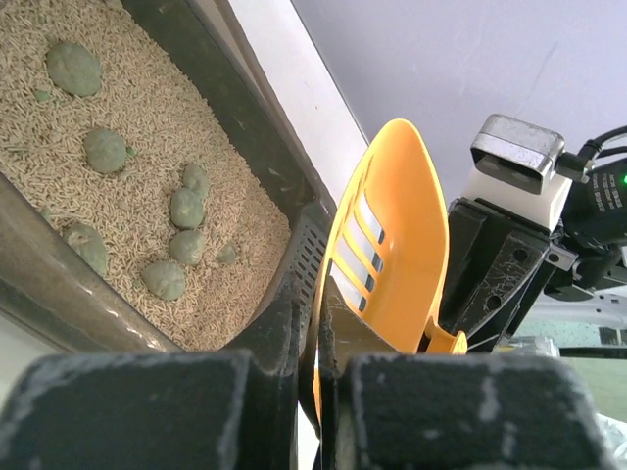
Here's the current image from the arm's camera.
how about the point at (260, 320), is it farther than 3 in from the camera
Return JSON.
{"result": true}
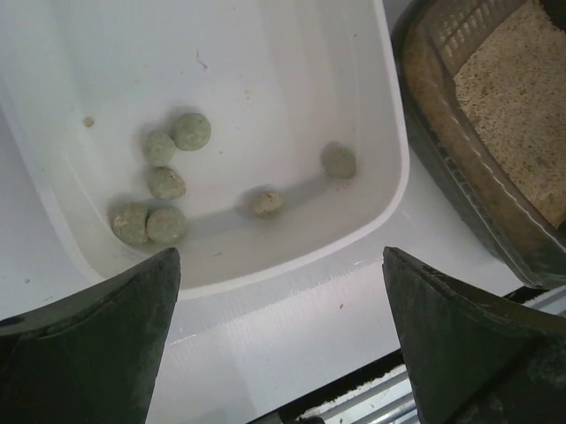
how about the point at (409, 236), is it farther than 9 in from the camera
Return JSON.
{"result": true}
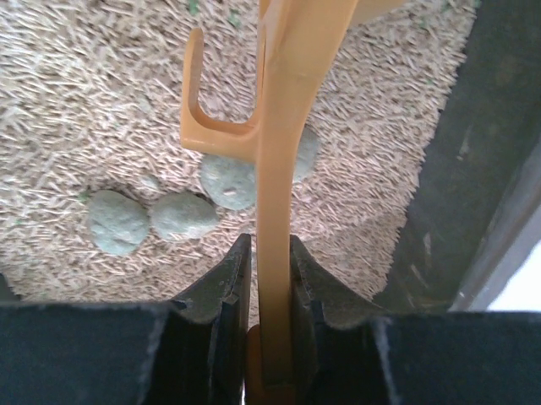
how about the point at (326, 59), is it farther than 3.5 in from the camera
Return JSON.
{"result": false}
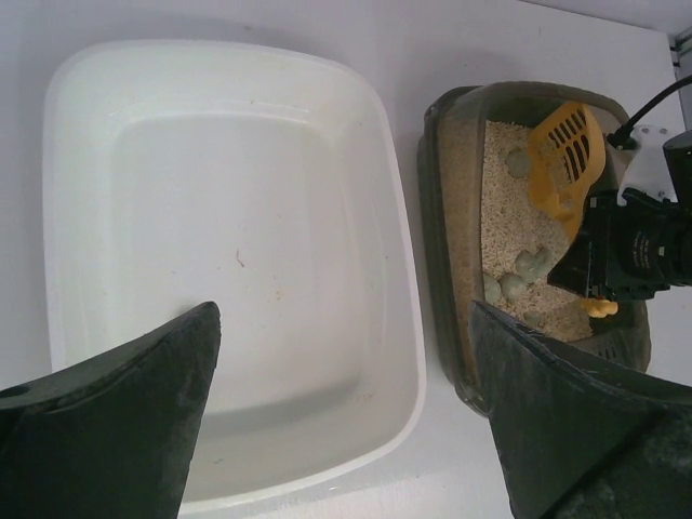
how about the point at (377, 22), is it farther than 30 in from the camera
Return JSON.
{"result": false}
